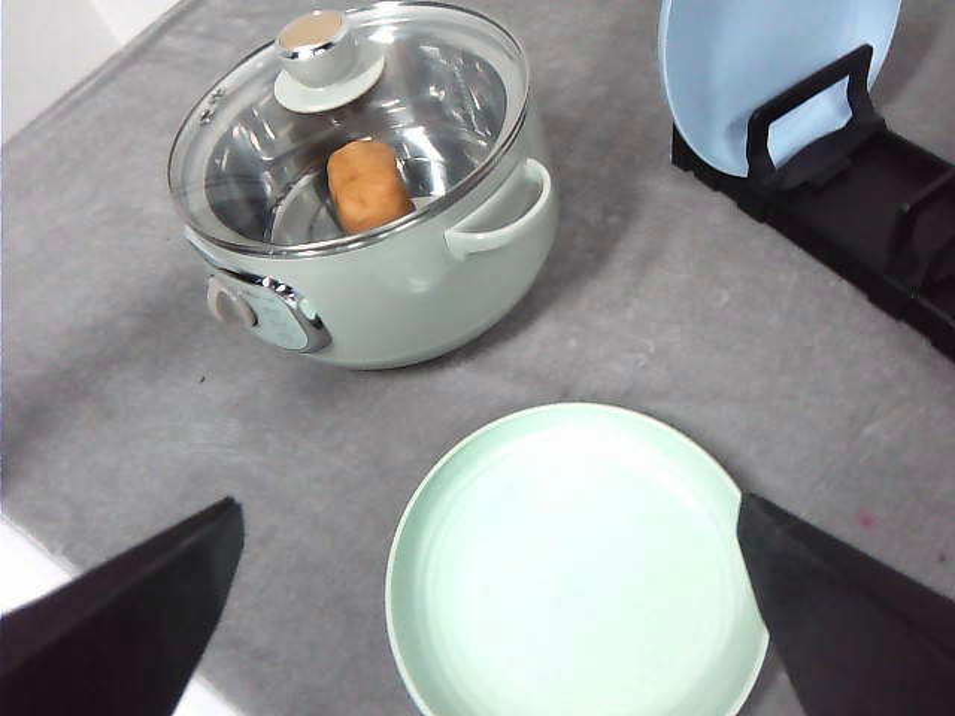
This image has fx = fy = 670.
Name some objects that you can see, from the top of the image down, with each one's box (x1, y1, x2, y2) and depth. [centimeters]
light blue plate: [658, 0, 901, 176]; 46.7 cm
glass pot lid: [169, 1, 530, 255]; 49.4 cm
black dish rack: [671, 45, 955, 359]; 47.2 cm
orange bread roll: [327, 140, 413, 234]; 45.7 cm
light green plate: [385, 404, 767, 716]; 37.7 cm

